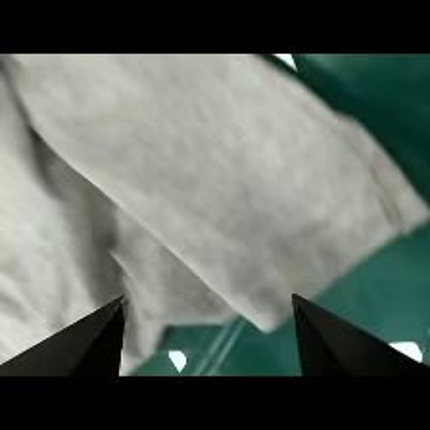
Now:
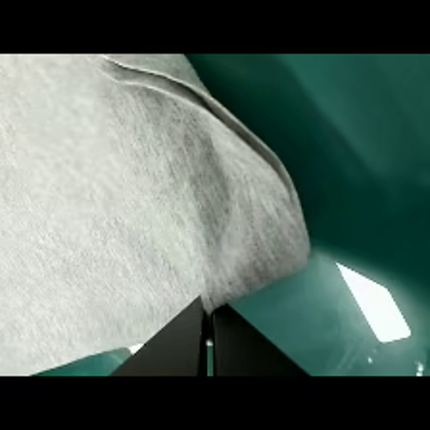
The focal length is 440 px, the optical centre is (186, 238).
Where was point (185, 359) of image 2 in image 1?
on the gripper
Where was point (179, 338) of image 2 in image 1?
on the gripper
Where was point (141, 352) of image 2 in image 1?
on the gripper
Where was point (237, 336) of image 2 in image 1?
on the gripper
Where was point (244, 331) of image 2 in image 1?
on the gripper
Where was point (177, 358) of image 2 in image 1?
on the gripper
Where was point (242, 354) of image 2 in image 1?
on the gripper
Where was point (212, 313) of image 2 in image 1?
on the gripper
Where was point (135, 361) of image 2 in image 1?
on the gripper
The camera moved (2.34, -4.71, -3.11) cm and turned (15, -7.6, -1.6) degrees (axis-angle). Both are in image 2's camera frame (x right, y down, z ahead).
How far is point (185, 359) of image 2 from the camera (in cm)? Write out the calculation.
Same point in image 1: it moves with the camera, so can't triangulate
Depth ≈ 11.3 cm
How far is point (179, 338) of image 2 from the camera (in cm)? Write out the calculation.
Same point in image 1: it moves with the camera, so can't triangulate
Depth ≈ 12.5 cm
